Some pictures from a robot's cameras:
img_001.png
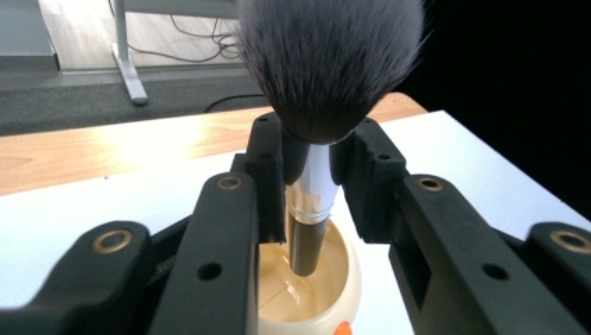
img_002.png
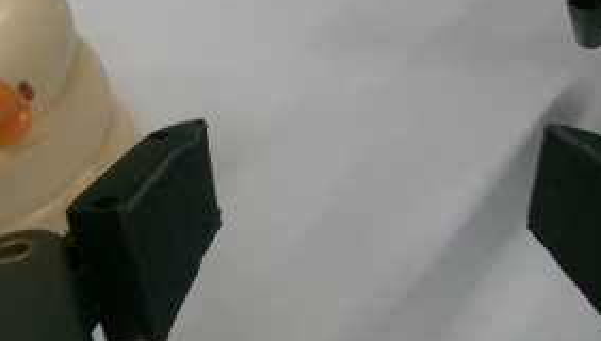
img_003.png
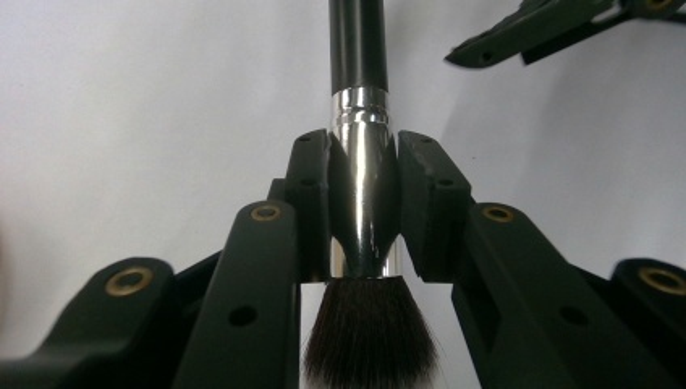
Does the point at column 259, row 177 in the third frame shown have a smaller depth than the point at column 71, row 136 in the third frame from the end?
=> Yes.
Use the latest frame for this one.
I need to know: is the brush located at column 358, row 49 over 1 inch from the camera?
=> Yes.
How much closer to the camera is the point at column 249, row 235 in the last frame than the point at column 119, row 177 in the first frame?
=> 8.2 inches.
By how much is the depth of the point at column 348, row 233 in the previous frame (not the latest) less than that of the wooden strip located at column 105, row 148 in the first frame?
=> 4.7 inches.
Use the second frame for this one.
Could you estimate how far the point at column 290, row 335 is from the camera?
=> Approximately 7.3 inches.
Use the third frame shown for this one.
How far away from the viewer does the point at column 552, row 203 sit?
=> Approximately 6.5 inches.
